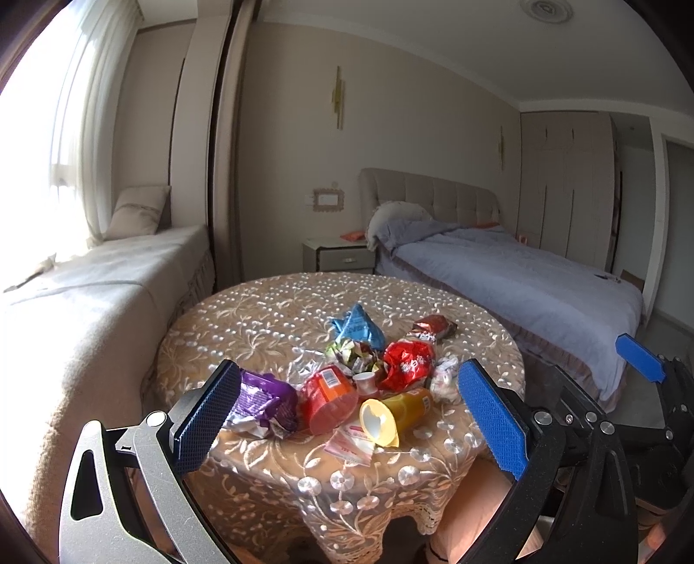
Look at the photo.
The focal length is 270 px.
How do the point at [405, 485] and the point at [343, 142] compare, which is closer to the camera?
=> The point at [405, 485] is nearer.
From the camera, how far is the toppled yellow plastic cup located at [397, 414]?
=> 26.0 centimeters from the camera.
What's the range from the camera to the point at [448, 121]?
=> Looks like 231.4 centimeters.
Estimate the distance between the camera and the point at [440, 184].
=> I'd say 245.8 centimeters.
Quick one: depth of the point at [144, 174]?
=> Roughly 119.8 centimeters.
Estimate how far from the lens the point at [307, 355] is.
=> Somewhere near 43.6 centimeters.
